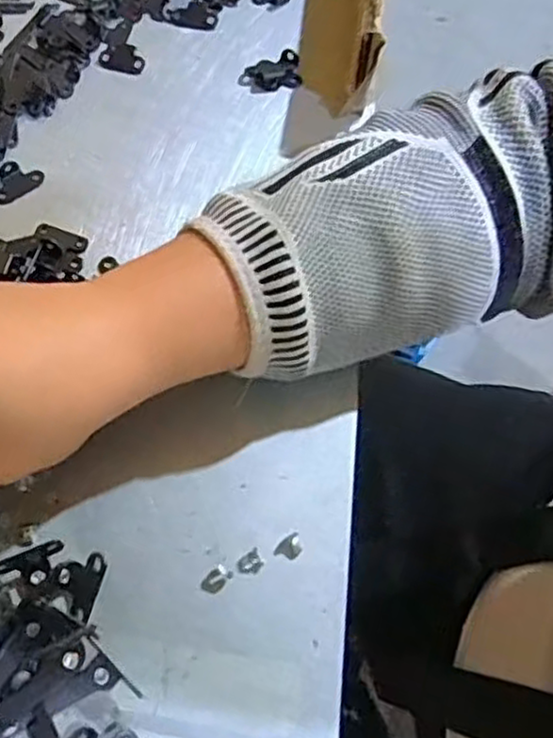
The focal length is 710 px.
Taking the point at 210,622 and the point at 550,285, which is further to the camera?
the point at 550,285

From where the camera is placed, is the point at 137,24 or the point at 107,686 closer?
the point at 107,686

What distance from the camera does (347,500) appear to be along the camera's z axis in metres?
0.308

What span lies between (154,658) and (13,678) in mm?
53

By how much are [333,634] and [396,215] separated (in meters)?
0.163

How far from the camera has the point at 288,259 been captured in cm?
27.1

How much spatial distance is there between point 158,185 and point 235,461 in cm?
15.5

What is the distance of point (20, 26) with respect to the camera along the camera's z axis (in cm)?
40.8

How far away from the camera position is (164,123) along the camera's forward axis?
0.385 metres

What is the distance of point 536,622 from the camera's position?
16.29 inches

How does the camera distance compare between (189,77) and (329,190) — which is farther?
(189,77)

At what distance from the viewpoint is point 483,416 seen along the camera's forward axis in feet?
1.747

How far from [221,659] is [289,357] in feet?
0.384

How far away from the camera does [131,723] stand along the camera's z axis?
26.6cm

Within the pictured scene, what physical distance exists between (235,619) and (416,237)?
164 millimetres

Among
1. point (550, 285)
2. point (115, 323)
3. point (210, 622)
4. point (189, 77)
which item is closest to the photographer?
point (115, 323)

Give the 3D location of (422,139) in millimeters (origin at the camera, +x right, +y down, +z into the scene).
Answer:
(58, -95, 298)

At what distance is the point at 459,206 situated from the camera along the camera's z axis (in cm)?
29.3

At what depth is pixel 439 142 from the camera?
0.976 feet

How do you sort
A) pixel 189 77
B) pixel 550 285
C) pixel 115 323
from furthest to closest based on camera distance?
pixel 189 77 > pixel 550 285 > pixel 115 323

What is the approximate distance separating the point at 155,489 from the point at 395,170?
0.164 metres

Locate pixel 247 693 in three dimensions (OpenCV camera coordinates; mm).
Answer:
(-13, 118, 277)

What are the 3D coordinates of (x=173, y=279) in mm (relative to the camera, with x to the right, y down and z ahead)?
(-40, -35, 266)
